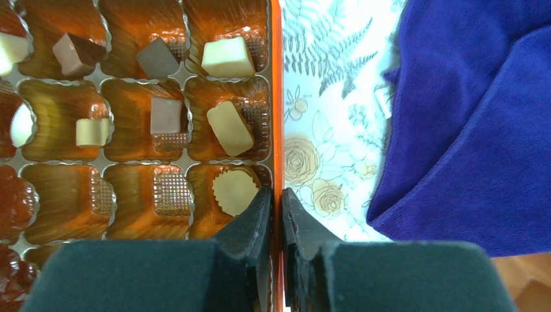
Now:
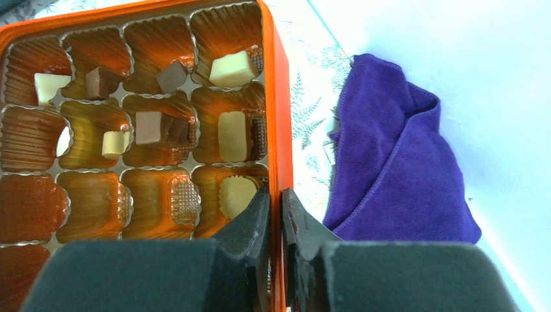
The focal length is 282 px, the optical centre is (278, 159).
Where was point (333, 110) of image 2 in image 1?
[389, 39]
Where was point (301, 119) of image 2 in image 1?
[342, 54]
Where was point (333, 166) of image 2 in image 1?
[387, 121]
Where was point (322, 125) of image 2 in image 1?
[373, 61]
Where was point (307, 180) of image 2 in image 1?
[349, 140]
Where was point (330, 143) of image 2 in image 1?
[384, 87]
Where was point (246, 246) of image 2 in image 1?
on the gripper
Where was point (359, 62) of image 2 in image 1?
out of view
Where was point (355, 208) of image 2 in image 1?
[420, 179]
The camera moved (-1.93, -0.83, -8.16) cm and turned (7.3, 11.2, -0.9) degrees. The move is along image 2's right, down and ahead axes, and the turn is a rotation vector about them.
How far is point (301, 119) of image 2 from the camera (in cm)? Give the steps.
Match in image 1: (342, 54)
Lens distortion: small
Corrected for the turn = (342, 54) rotated by (-7.3, -11.2, 0.9) degrees = (286, 96)
Shift in y = 96 − 119 = -23 px
Pixels from centre = 96 − 159 = -63 px
Depth = (focal length × move down − pixels from centre × move ahead) ÷ shift = (282 × (-0.83) − (-63) × (-8.16)) ÷ (-23) = (-234.06 − 514.08) ÷ (-23) = -748.14 ÷ (-23) = 32.5 cm
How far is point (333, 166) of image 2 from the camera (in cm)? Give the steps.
Match in image 1: (387, 121)
Lens distortion: small
Corrected for the turn = (387, 121) rotated by (-7.3, -11.2, 0.9) degrees = (327, 159)
Shift in y = 159 − 166 = -7 px, too small to triangulate
Depth ≈ 32.5 cm
